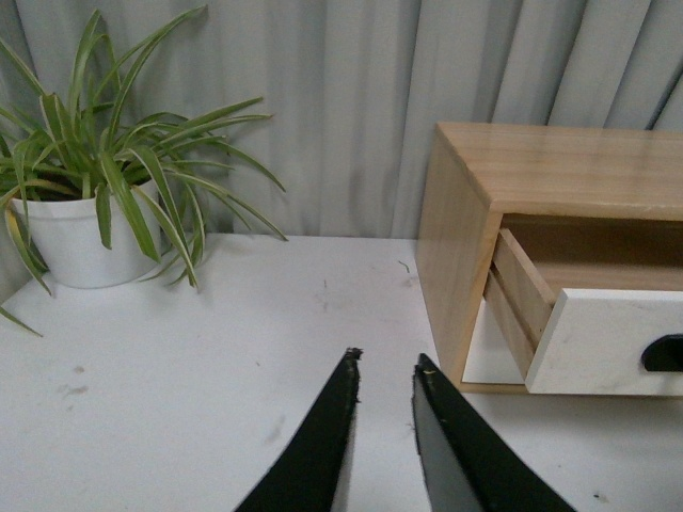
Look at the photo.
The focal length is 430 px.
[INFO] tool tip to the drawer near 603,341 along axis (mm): 119
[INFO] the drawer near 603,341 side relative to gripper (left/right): right
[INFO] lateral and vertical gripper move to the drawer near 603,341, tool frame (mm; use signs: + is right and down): [149, 100]
